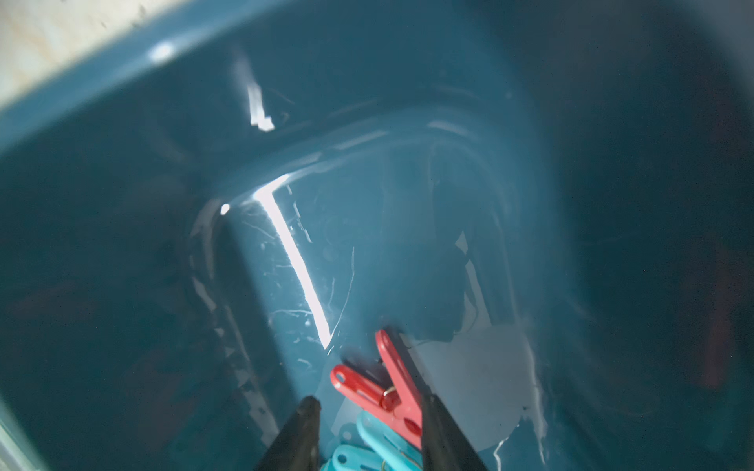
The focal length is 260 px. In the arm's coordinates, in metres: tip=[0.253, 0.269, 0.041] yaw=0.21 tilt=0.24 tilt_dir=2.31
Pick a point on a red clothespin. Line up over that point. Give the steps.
Red clothespin: pixel (398, 391)
Spot straight below the gripper: (379, 360)
Gap right in the picture ≈ 0.009 m
Gap up in the picture ≈ -0.011 m
Picture right, in the arm's axes = (cos(yaw), sin(yaw)) = (cos(0.21), sin(0.21)) = (0.978, 0.208)
Picture up, in the arm's axes = (-sin(yaw), cos(yaw)) = (-0.208, 0.978)
Move = gap right × picture right + gap up × picture up = 0.009 × (0.978, 0.208) + (-0.011) × (-0.208, 0.978) = (0.011, -0.009) m
Goal = tip + move = (0.253, 0.269) + (0.011, -0.009) = (0.264, 0.260) m
Distance to move = √(0.011² + (-0.009)²) = 0.014 m
Lined up to begin with (within 0.02 m)? 0.014 < 0.02, so yes
